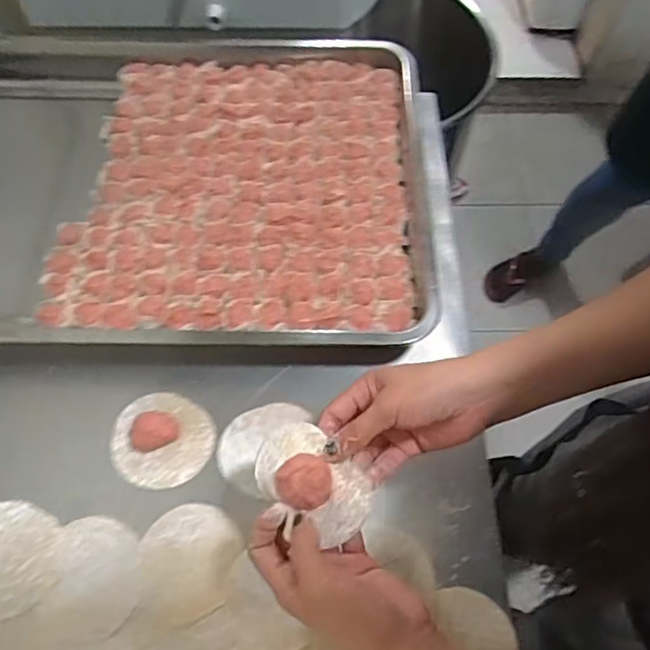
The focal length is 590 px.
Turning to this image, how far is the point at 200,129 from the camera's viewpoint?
65.0 cm

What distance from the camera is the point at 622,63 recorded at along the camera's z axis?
5.636ft

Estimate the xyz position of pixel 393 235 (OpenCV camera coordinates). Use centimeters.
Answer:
(6.8, -8.9, 58.8)

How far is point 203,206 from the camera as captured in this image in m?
0.599

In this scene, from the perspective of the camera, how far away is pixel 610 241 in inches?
57.61

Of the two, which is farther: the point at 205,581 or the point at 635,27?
the point at 635,27

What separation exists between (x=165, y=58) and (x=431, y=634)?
0.652 m

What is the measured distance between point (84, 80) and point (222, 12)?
0.244m

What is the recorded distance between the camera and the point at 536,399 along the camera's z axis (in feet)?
1.273

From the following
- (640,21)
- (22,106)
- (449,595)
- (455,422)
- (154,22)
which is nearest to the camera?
(455,422)

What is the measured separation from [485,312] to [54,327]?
120.2cm

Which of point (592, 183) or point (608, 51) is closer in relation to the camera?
point (592, 183)

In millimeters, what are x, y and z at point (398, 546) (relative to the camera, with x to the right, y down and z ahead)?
(59, 176, 472)

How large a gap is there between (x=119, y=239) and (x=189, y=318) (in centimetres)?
12.0

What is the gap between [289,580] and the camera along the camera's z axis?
0.365m

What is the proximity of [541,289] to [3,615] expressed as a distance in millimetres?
1394

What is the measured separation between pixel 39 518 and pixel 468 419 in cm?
34.9

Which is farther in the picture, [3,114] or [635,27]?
[635,27]

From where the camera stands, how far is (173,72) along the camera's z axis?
68.9 centimetres

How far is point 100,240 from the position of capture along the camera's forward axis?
580mm

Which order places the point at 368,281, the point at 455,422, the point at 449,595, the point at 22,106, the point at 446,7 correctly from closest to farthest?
1. the point at 455,422
2. the point at 449,595
3. the point at 368,281
4. the point at 22,106
5. the point at 446,7

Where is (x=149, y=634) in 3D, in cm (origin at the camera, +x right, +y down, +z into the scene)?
(-13.0, 22.8, 43.8)

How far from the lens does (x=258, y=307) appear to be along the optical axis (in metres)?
0.545
